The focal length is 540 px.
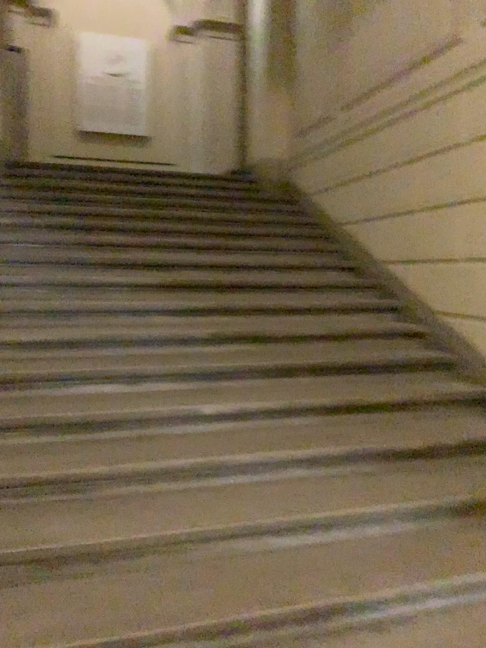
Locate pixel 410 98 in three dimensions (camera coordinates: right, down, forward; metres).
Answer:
(1.19, -1.60, 3.88)

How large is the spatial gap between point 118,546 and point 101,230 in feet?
9.68

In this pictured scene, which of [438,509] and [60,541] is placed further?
[438,509]

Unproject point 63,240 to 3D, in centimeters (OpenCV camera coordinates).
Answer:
(-137, -62, 412)

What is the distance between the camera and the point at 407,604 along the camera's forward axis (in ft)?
6.20

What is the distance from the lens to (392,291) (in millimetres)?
3986

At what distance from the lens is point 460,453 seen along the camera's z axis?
2609 mm

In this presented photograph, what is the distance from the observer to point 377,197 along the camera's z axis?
14.0 ft

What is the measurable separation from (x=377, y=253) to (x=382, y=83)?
1324 mm

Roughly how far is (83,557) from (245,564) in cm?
57

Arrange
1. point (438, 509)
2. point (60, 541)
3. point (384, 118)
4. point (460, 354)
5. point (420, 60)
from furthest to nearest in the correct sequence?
point (384, 118), point (420, 60), point (460, 354), point (438, 509), point (60, 541)

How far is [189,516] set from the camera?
2.01 metres

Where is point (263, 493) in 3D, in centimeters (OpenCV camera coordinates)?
(8, 69, 217)

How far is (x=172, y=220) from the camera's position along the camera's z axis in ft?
15.1

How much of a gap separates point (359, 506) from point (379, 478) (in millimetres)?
229

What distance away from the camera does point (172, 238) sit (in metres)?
4.32

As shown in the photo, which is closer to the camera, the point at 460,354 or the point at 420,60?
the point at 460,354

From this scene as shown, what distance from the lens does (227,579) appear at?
1851mm

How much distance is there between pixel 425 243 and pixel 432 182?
404 millimetres

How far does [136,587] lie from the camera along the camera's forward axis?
1.79m

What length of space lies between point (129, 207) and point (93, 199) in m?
0.36

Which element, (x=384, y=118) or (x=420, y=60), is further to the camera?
(x=384, y=118)

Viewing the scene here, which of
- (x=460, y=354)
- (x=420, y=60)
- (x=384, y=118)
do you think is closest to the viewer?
(x=460, y=354)
